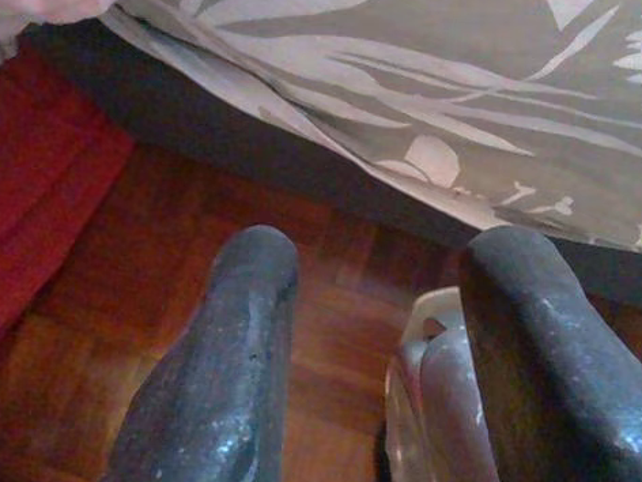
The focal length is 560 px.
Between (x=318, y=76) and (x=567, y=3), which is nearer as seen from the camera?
(x=567, y=3)

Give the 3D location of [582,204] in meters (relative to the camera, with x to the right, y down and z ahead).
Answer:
(0.131, -0.018, 0.268)

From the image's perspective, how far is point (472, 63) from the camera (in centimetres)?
19.7

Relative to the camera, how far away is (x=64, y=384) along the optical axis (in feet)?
1.73

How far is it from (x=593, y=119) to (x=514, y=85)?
3.5 centimetres

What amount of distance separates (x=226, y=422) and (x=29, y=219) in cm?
47.0

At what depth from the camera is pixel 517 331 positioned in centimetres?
7.2

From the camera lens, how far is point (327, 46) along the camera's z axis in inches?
8.70

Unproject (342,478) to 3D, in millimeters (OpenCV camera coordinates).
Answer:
(20, 221, 508)

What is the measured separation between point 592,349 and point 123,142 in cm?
53.8

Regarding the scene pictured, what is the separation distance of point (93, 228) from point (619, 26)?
50.3cm

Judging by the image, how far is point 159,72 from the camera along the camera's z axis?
31.6 centimetres

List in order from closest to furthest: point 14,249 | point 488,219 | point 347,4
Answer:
point 347,4, point 488,219, point 14,249

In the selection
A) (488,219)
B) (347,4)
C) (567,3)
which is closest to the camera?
(567,3)

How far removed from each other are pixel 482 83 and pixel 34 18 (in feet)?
0.52

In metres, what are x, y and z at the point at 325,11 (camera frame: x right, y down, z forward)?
(0.002, -0.085, 0.200)

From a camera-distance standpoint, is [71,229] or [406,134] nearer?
[406,134]

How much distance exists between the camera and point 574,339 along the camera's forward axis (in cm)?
6.4

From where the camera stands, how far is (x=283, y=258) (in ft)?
0.30

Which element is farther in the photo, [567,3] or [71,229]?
[71,229]

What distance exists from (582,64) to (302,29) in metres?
0.10

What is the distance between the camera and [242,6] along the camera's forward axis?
214 millimetres

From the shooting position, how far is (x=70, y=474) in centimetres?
51.6
